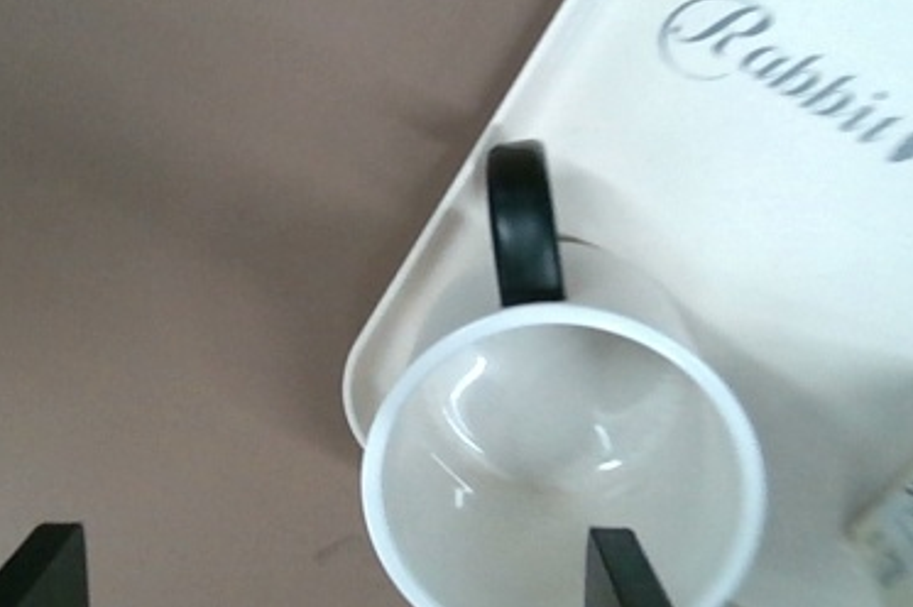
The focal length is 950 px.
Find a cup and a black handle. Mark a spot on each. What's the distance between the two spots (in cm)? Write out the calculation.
Cup: at (559, 412), depth ≈ 30.9 cm
Black handle: at (525, 241), depth ≈ 22.5 cm
Offset in the image plane ≈ 6.1 cm
Depth offset = 30.9 − 22.5 = 8.4 cm
Distance = √(offset in the image plane² + depth offset²) = √(6.1² + 8.4²) = 10.4 cm
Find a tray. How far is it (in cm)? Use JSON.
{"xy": [889, 179], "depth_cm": 27.9}
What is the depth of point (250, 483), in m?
0.335
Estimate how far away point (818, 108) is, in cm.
27.7
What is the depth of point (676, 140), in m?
0.285
